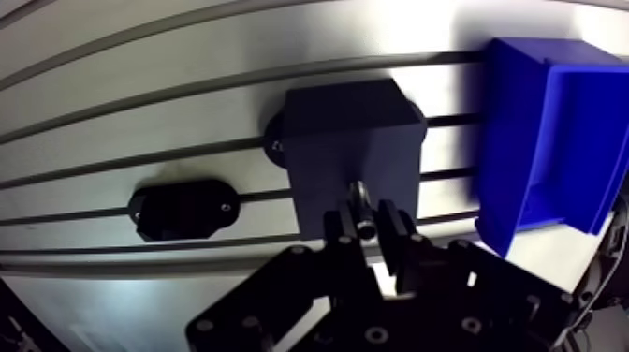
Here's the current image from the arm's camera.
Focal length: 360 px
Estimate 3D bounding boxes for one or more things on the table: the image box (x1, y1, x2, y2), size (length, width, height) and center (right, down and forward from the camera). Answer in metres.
1. black plastic part: [127, 180, 241, 242]; [0.102, 0.039, 0.039]; [-0.111, 0.032, 0.276] m

